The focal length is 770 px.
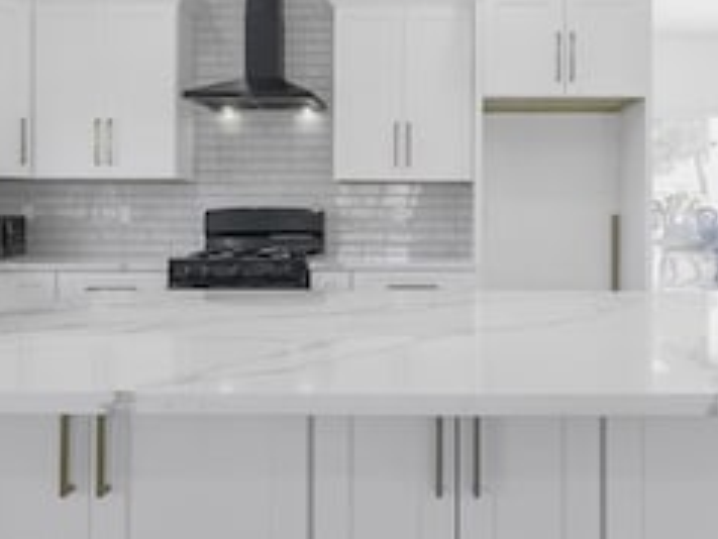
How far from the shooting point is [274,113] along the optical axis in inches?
180

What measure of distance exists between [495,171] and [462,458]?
3371 millimetres

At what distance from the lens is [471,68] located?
4072 mm

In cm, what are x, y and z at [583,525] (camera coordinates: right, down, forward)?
(47, 52, 159)

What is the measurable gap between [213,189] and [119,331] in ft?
9.76

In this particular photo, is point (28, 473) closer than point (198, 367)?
No

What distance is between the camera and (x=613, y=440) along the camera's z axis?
1.57 m

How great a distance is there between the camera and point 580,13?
3958 millimetres

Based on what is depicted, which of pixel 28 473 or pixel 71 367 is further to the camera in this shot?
pixel 28 473

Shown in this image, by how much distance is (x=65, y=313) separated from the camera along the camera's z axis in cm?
210

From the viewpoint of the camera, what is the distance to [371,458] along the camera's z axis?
5.31ft

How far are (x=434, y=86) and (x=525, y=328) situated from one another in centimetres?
263

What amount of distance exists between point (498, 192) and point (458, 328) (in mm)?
3129

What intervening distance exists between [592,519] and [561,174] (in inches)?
132

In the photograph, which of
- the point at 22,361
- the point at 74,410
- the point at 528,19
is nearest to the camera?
the point at 74,410

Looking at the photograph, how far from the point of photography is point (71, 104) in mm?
4301

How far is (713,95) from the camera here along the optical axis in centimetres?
595

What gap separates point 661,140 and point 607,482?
5240 millimetres

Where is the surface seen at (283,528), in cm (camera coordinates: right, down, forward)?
(-14, 52, 165)

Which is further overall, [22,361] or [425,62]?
[425,62]

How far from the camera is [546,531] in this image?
5.26ft

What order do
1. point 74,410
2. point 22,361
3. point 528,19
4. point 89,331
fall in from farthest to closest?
point 528,19 → point 89,331 → point 22,361 → point 74,410

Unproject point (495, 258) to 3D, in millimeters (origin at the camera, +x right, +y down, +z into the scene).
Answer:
(890, -83, 4827)
